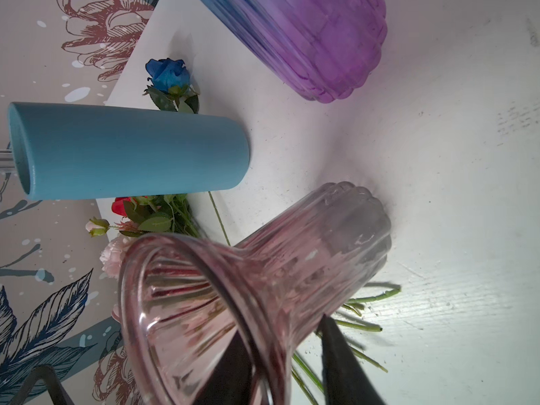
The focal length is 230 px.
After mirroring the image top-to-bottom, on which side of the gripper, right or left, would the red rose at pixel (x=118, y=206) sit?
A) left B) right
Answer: A
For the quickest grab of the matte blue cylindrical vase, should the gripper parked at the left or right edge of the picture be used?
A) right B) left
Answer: B
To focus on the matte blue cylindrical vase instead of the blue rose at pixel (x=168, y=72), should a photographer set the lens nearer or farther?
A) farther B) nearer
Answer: B
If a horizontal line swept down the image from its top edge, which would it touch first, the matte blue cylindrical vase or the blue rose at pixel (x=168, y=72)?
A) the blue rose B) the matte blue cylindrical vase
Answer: A
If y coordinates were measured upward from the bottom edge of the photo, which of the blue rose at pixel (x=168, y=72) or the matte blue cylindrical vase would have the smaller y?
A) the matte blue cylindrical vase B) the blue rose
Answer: A
